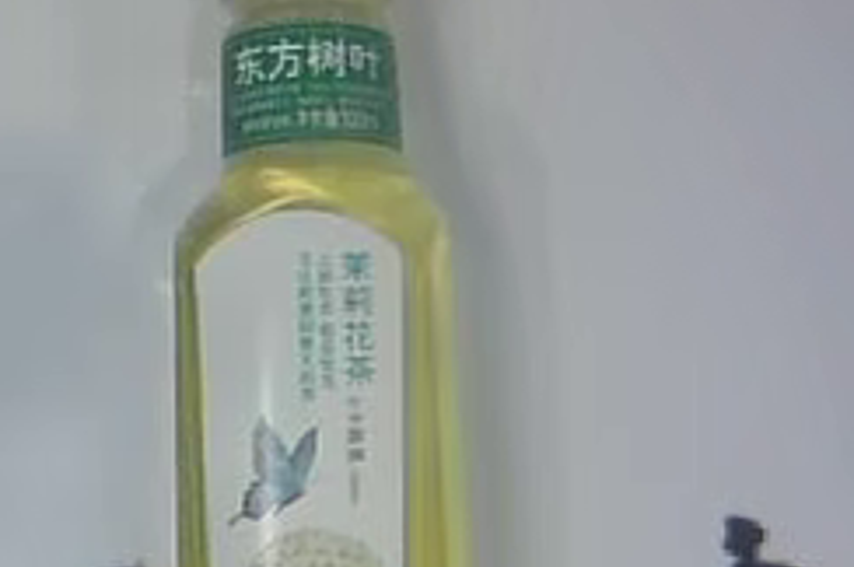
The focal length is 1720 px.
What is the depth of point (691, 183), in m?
0.422
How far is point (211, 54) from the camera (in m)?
0.435
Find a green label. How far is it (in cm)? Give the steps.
Location: (299, 78)
Opposite edges: (226, 89), (397, 81)
Size in pixels = sqrt((397 - 226)**2 + (89 - 81)**2) = 171 px
Real size ~ 3.9 cm
Depth = focal length * real size / size in pixels = 1720 * 3.9 / 171 = 39.2 cm
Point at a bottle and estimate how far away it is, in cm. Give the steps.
Location: (320, 446)
Opposite edges: (179, 376), (452, 370)
Size in pixels = sqrt((452 - 179)**2 + (376 - 370)**2) = 273 px
Real size ~ 5.8 cm
Depth = focal length * real size / size in pixels = 1720 * 5.8 / 273 = 36.5 cm
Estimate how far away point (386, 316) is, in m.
0.362
